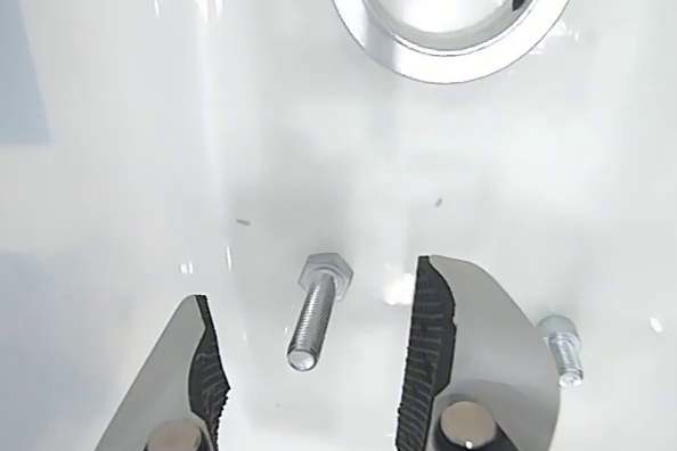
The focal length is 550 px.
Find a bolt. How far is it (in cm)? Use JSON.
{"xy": [568, 338], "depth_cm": 15.6}
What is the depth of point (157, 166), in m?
0.142
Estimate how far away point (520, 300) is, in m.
0.158
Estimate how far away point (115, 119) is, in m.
0.133
